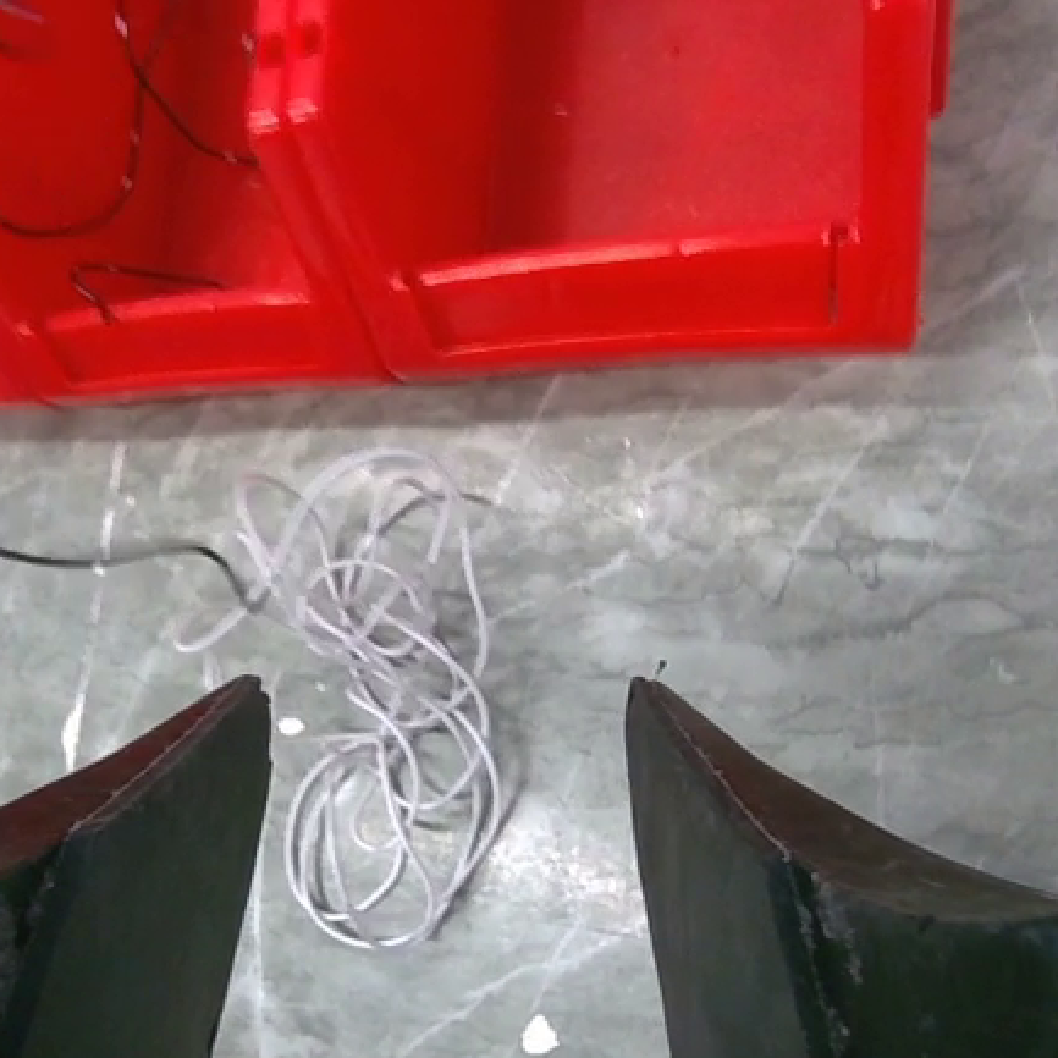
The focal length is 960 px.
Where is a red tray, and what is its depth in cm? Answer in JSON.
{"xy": [555, 182], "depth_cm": 25.4}
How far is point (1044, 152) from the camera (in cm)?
20.6
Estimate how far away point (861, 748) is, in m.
0.211
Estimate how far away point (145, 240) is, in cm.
31.0
